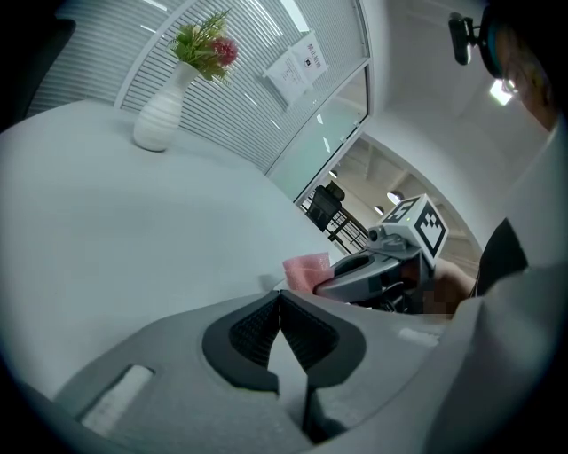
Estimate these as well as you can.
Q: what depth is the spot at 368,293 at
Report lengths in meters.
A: 0.125 m
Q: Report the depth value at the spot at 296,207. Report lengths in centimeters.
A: 67.2 cm
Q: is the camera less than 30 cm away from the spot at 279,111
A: no
